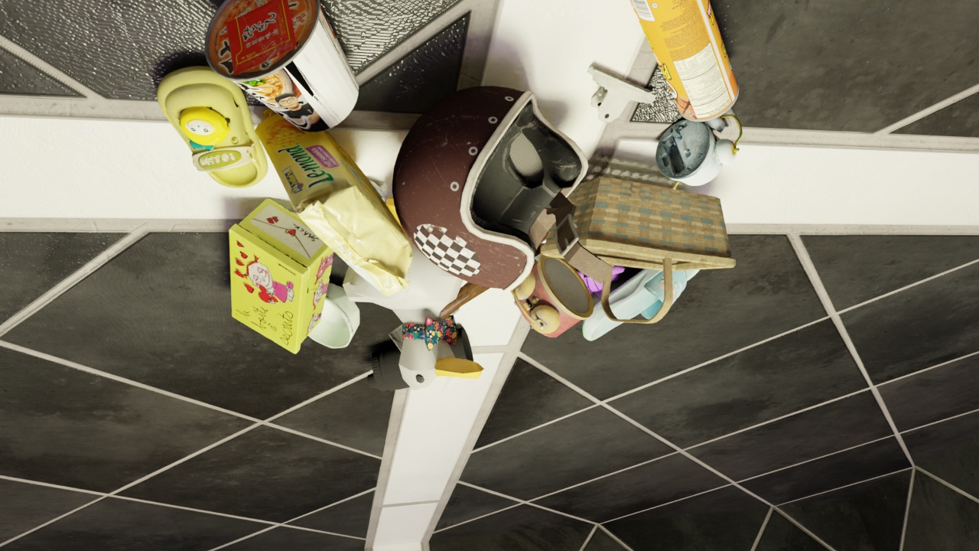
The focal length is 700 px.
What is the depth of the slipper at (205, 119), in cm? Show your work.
Edges: (179, 68), (250, 186)
True size parallel to the image plane ≈ 15.8 cm
Size in pixels = sqrt((250 - 179)^2 + (186 - 68)^2) = 138 px
Distance from the camera = focal length * true size / size in pixels = 700 * 15.8 / 138 = 80.1 cm
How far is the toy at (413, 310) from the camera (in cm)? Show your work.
Edges: (337, 289), (485, 289)
True size parallel to the image plane ≈ 20.5 cm
Size in pixels = 485 - 337 = 148 px
Distance from the camera = focal length * true size / size in pixels = 700 * 20.5 / 148 = 97.0 cm
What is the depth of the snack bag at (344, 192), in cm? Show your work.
Edges: (265, 110), (405, 287)
True size parallel to the image plane ≈ 25.7 cm
Size in pixels = sqrt((405 - 265)^2 + (287 - 110)^2) = 226 px
Distance from the camera = focal length * true size / size in pixels = 700 * 25.7 / 226 = 79.6 cm
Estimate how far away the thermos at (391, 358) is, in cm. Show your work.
Edges: (368, 376), (472, 355)
True size parallel to the image plane ≈ 20.0 cm
Size in pixels = sqrt((472 - 368)^2 + (376 - 355)^2) = 106 px
Distance from the camera = focal length * true size / size in pixels = 700 * 20.0 / 106 = 132.1 cm
